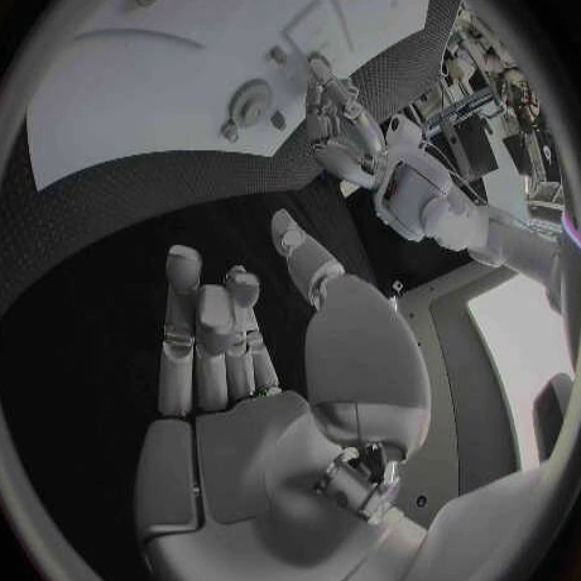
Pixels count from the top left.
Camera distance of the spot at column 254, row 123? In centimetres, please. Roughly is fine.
It's about 18 cm away.
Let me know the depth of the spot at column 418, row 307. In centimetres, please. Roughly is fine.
It's roughly 221 cm from the lens.
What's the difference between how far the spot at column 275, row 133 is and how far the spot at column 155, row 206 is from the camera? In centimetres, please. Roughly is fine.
6 cm, approximately.
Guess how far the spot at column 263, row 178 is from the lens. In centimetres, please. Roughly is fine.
Estimated at 42 cm.
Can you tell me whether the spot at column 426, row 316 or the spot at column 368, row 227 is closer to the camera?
It's the spot at column 426, row 316.
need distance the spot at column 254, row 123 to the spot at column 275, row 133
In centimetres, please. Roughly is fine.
Around 10 cm.
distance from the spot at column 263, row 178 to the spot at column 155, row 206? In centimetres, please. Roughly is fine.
They're about 29 cm apart.
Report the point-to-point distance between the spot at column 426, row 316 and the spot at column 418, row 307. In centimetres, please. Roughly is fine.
Close to 21 cm.
